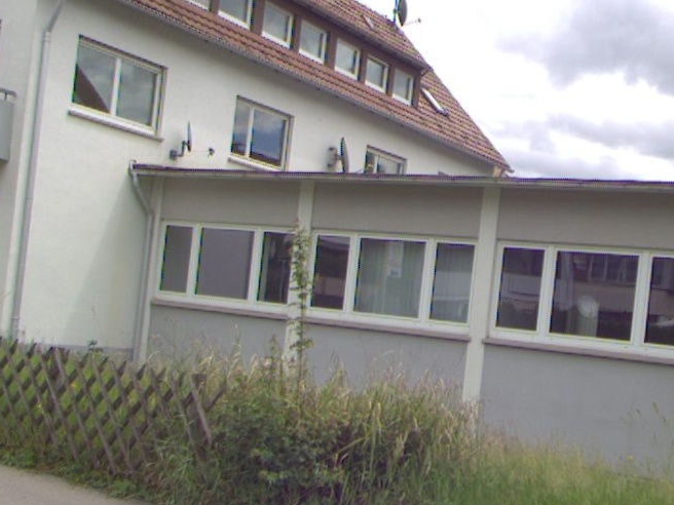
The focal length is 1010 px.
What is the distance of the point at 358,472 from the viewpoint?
6.93m

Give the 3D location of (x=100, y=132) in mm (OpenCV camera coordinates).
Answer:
(-4229, -2073, 19320)

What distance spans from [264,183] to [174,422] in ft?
39.6

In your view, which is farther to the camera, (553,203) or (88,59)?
(88,59)

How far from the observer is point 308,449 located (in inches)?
265

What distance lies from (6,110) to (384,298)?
7035 millimetres

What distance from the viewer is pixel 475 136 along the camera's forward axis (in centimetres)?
3144

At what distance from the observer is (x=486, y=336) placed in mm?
15756

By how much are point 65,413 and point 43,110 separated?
11571 mm

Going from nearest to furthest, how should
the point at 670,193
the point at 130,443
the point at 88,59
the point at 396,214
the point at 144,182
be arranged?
the point at 130,443 < the point at 670,193 < the point at 396,214 < the point at 144,182 < the point at 88,59

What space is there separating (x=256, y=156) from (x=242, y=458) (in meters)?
19.8

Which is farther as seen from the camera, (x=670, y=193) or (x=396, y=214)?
(x=396, y=214)

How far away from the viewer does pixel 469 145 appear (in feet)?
98.3

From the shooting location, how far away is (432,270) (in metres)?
16.6

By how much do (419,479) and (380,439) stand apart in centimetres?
40

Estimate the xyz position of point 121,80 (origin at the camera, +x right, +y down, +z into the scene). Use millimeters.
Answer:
(-4642, -3622, 23397)

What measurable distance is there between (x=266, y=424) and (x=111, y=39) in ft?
46.2

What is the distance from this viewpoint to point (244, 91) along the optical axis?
2231cm

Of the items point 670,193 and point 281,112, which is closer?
point 670,193

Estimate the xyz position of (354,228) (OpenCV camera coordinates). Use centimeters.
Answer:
(35, -39, 1748)

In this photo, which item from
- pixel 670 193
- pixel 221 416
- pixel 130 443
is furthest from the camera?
pixel 670 193

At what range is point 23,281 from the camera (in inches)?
708

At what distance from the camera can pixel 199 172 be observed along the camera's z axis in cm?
1882
